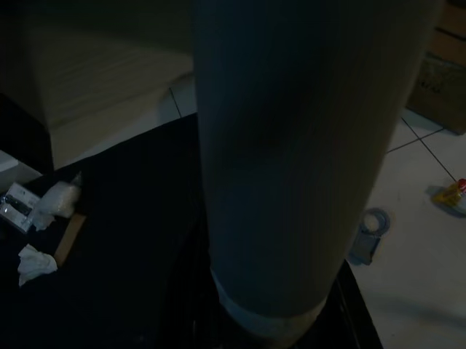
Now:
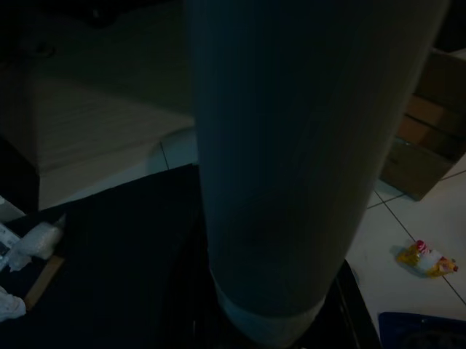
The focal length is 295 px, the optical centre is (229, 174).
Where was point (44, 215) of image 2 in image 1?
[60, 174]
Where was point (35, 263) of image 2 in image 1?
[59, 221]
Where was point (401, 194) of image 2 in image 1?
[440, 129]
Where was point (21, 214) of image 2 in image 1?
[38, 175]
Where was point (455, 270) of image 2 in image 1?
out of view
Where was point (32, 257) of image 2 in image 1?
[54, 216]
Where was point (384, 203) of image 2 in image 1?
[419, 139]
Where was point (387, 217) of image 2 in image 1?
[423, 155]
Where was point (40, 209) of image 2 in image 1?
[55, 168]
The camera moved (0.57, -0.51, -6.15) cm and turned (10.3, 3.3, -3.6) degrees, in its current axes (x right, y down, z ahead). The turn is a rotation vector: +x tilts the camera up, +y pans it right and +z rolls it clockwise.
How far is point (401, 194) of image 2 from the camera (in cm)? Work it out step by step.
In image 1: (440, 129)
Lens distortion: too large to triangulate
Depth by eye ≈ 88.4 cm
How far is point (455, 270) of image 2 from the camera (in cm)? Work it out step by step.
In image 1: out of view, so can't triangulate
Depth by eye ≈ 68.7 cm
